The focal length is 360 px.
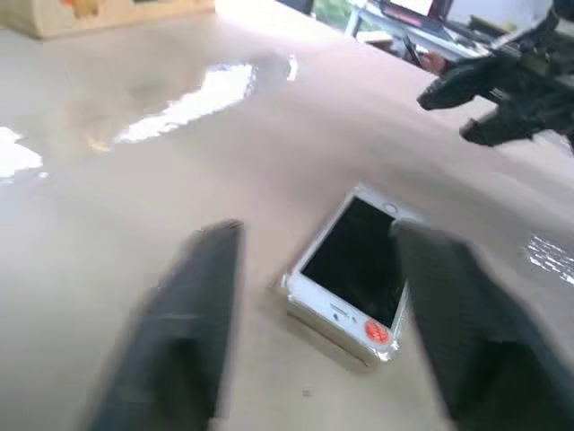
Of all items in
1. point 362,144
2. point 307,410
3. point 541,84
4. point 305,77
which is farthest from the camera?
point 305,77

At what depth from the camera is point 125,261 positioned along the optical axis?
14.7 cm

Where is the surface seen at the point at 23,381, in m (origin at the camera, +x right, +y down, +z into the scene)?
(-0.078, 0.049, 0.104)

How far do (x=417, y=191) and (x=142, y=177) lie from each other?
0.195 m

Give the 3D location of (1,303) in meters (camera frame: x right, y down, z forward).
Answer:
(-0.097, 0.030, 0.118)

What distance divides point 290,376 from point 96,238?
10.0 centimetres

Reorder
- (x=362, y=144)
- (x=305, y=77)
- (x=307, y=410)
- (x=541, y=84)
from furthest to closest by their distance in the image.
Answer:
(x=305, y=77)
(x=362, y=144)
(x=541, y=84)
(x=307, y=410)

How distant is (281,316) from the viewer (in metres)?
0.152

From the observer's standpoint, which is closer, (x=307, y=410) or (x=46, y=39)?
(x=307, y=410)

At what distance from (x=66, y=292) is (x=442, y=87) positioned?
25.8 centimetres

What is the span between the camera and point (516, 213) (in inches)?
11.52

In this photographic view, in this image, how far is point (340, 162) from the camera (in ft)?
0.871

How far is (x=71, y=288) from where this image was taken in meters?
0.131

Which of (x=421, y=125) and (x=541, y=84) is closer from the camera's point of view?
(x=541, y=84)

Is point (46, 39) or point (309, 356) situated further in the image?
point (46, 39)

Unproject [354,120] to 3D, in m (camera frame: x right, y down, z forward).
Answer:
(0.064, -0.090, 0.333)

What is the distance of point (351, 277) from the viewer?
6.92 inches

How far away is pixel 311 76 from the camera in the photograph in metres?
0.391

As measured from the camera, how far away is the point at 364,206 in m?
0.225

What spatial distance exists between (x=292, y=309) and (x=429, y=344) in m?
0.083

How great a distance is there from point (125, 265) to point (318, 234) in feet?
0.319

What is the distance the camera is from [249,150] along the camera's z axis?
0.242m

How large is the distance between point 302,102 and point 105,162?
194mm
